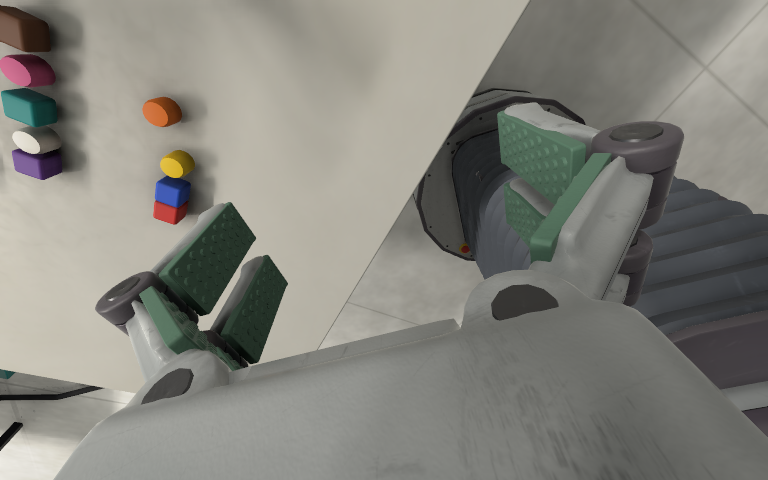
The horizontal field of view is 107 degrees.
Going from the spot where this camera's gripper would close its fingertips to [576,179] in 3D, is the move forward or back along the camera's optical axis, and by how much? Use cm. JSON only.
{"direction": "back", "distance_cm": 6.9}

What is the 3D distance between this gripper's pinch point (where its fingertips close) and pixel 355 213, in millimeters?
310

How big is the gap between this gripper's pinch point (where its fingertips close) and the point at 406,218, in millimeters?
1189

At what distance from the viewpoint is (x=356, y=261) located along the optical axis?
0.49m

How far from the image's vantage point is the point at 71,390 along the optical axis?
1947mm

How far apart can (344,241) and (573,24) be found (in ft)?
3.54

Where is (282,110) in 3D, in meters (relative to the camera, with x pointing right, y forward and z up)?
(-0.124, 0.351, 0.158)

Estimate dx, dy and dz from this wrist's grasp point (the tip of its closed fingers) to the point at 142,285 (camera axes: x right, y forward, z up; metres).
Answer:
(-0.064, -0.047, -0.025)

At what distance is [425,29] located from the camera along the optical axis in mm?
313

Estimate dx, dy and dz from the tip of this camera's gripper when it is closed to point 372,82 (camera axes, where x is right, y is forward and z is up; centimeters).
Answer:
(-1.0, 21.0, 17.3)

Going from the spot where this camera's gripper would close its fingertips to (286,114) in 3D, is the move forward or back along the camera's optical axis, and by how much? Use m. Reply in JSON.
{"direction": "forward", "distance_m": 0.226}

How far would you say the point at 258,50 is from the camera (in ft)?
1.04

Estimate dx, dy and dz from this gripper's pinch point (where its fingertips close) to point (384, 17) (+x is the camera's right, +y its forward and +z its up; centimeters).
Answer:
(0.4, 17.7, 22.3)

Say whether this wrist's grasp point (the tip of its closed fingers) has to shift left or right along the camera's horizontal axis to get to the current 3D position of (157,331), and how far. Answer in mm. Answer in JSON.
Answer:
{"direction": "left", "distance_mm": 45}

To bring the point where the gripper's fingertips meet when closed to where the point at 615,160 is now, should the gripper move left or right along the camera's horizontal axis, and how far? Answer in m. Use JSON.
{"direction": "right", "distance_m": 0.053}

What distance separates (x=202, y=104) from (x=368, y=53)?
0.676 ft

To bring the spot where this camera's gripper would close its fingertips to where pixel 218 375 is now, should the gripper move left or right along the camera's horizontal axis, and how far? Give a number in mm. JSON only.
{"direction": "left", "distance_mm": 23}

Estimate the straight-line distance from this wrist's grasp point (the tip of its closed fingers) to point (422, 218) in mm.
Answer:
899

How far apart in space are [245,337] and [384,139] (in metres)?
0.32

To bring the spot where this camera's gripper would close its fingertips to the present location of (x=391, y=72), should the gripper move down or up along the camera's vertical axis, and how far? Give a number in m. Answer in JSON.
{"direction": "up", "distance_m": 0.182}
